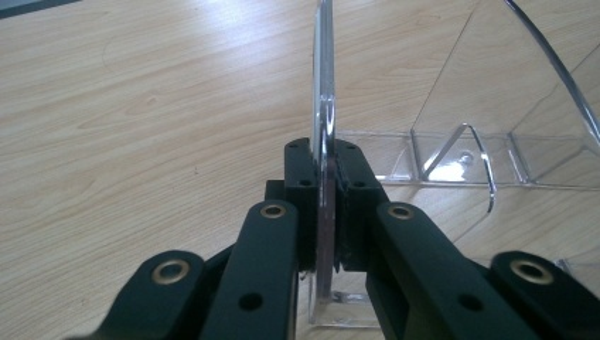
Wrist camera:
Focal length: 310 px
Query: The surface at (474, 166) — depth (inches)?
Result: 9.2
Query: At what distance from the camera does the surface at (211, 221) appear (inches)?
Result: 8.4
Query: Please report the distance between the lens and the surface at (29, 289). Measure in inches.
Result: 7.5
Query: Please verify whether the lens is less than 14 in from the surface at (2, 201).
Result: yep
Query: For this photo, is the surface at (65, 85) or the surface at (51, 220) closer to the camera?
Result: surface at (51, 220)
